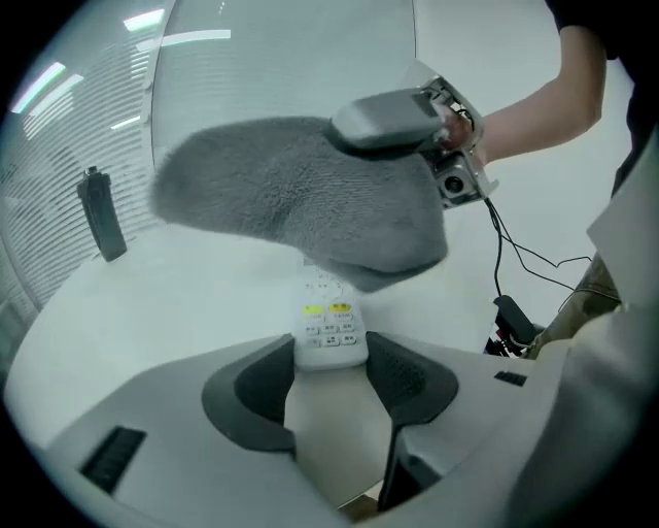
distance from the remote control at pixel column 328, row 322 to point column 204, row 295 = 5.8 inches
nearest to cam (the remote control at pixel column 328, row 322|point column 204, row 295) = the remote control at pixel column 328, row 322
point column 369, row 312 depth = 5.5 inches
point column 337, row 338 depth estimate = 2.7 inches
